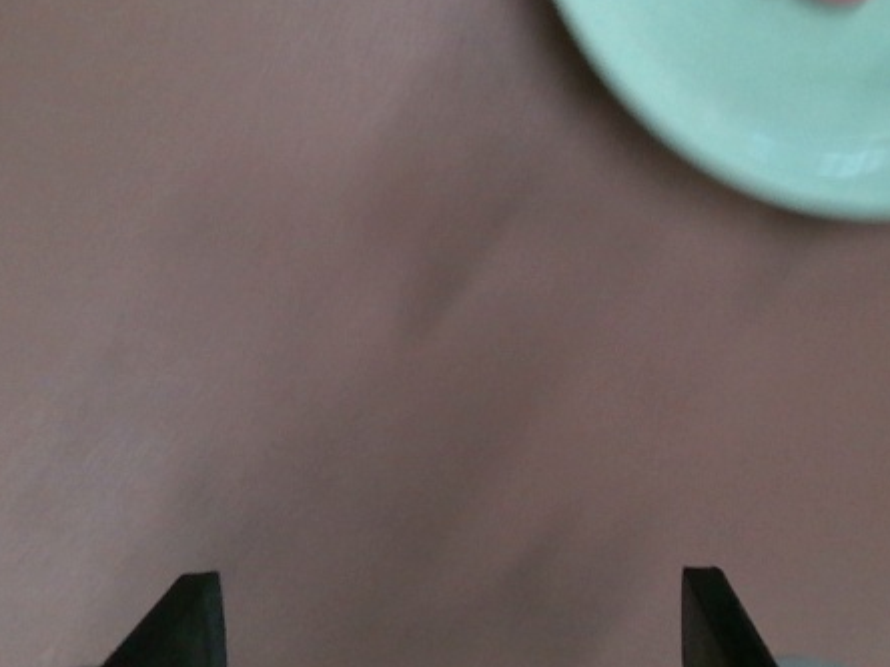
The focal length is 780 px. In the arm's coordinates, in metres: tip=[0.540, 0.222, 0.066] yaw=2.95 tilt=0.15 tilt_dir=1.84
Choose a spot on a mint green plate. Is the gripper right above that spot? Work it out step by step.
Mint green plate: at (822, 107)
Where the gripper would land: (449, 440)
Error right in the picture ≈ 0.105 m
Error up in the picture ≈ 0.097 m
Picture right, in the arm's axes = (cos(yaw), sin(yaw)) = (cos(2.95), sin(2.95)) = (-0.982, 0.190)
Picture up, in the arm's axes = (-sin(yaw), cos(yaw)) = (-0.190, -0.982)
Move = error right × picture right + error up × picture up = 0.105 × (-0.982, 0.190) + 0.097 × (-0.190, -0.982) = (-0.122, -0.075) m
New position = tip + move = (0.540, 0.222) + (-0.122, -0.075) = (0.418, 0.147) m
Length of the move = √((-0.122)² + (-0.075)²) = 0.143 m
Lined up (within 0.02 m)? 0.143 ≥ 0.02, so no
